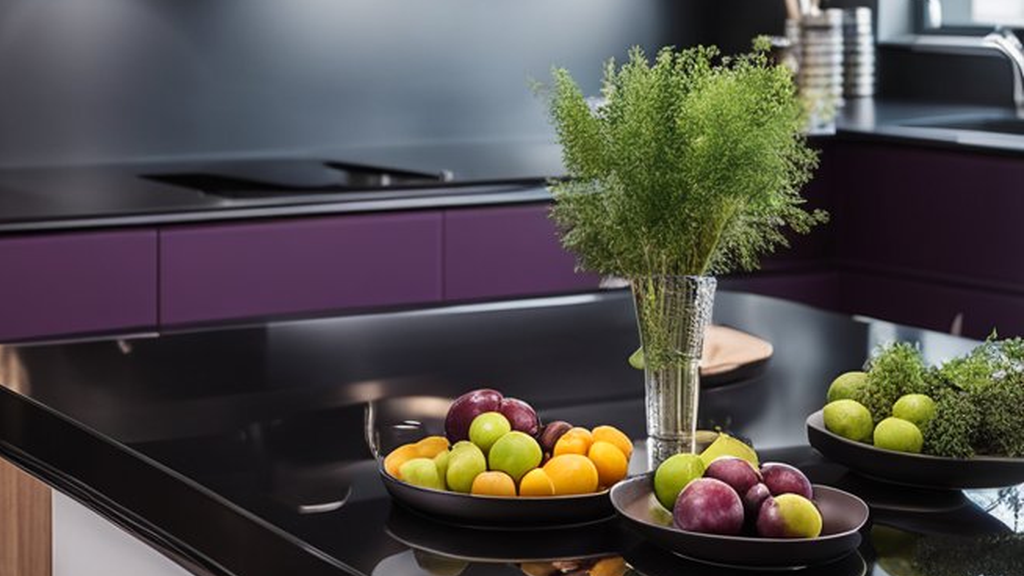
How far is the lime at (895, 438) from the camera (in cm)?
168.0
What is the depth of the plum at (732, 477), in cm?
149.7
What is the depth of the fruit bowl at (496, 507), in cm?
153.9
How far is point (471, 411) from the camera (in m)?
1.675
